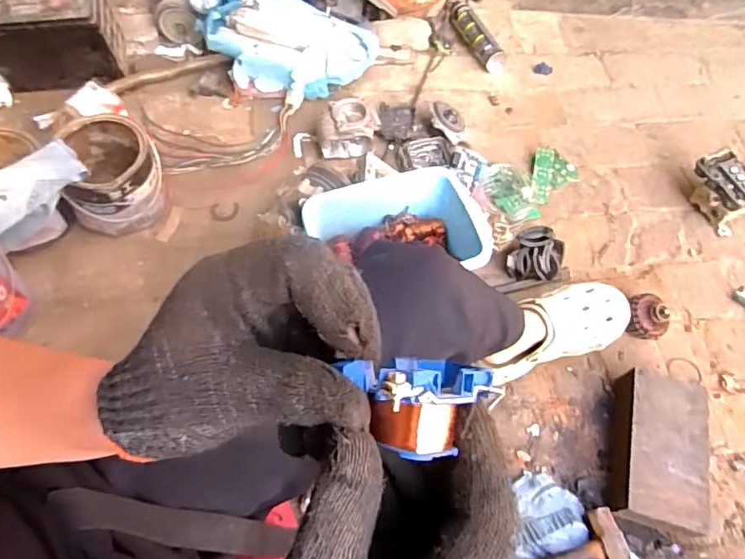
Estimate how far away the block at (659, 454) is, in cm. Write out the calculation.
Endpoints: (660, 373), (660, 532)
Physical span ≈ 24.2 cm
Span in the image = 532 − 373 = 159 px
Focal length ≈ 550 px
Distance = focal length × physical span ÷ span in the image = 550 × 24.2 ÷ 159 = 83.7 cm
